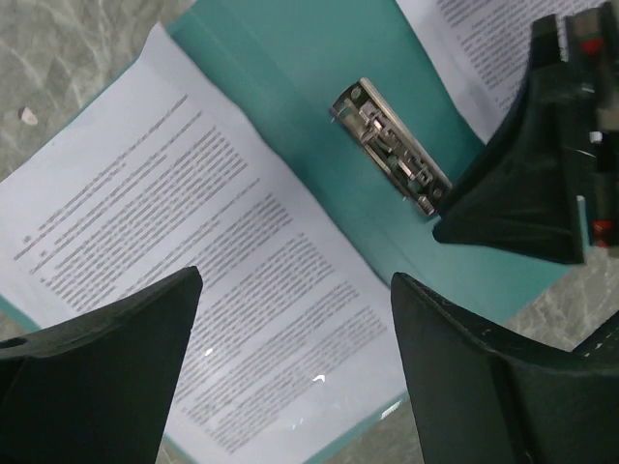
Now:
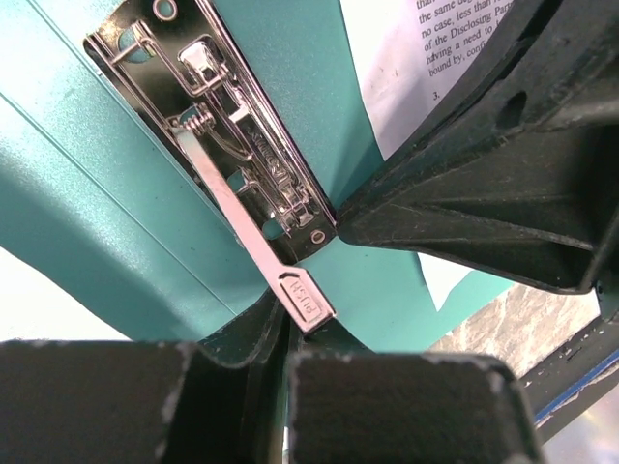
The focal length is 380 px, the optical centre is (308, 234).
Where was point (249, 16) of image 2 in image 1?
[378, 89]
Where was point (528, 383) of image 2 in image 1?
[599, 345]
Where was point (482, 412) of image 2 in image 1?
on the gripper
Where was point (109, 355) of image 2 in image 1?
on the gripper
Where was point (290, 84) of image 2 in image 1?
[395, 114]
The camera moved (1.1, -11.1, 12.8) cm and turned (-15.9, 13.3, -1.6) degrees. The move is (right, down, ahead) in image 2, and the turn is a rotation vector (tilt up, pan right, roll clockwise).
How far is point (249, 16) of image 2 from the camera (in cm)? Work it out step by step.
Match in image 1: (378, 89)
Lens distortion: small
Corrected for the turn = (378, 89) rotated by (15.9, -13.3, 1.6) degrees = (299, -45)
Parallax in y = -45 − 16 = -61 px
Pixels from centre = -45 − 234 = -279 px
Depth = (focal length × move down − pixels from centre × move ahead) ÷ parallax = (380 × (-11.1) − (-279) × 12.8) ÷ (-61) = (-4218 − (-3571.2)) ÷ (-61) = -646.8 ÷ (-61) = 10.6 cm
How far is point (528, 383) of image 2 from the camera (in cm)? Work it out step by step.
Match in image 1: (599, 345)
Lens distortion: small
Corrected for the turn = (599, 345) rotated by (15.9, -13.3, 1.6) degrees = (469, 235)
Parallax in y = 235 − 383 = -148 px
Pixels from centre = 235 − 234 = 1 px
Depth = (focal length × move down − pixels from centre × move ahead) ÷ parallax = (380 × (-11.1) − 1 × 12.8) ÷ (-148) = (-4218 − 12.8) ÷ (-148) = -4230.8 ÷ (-148) = 28.6 cm
